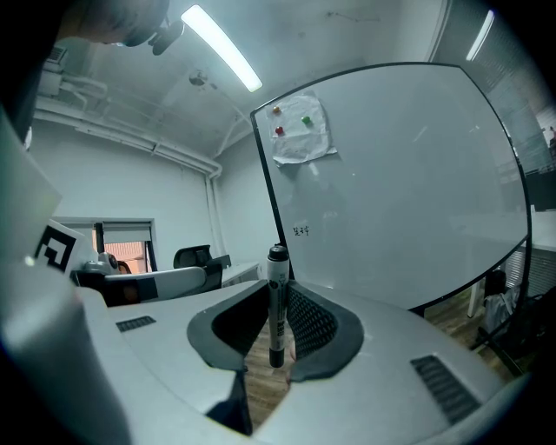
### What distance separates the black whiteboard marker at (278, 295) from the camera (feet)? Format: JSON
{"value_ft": 0.3}

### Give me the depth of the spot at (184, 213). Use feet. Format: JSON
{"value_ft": 6.7}

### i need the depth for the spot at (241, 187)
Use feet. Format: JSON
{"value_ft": 8.6}

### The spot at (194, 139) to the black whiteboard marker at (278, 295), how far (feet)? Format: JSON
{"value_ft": 11.2}

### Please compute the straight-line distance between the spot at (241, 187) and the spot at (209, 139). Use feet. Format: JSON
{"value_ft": 4.6}

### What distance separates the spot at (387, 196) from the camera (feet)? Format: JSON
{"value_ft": 1.0}

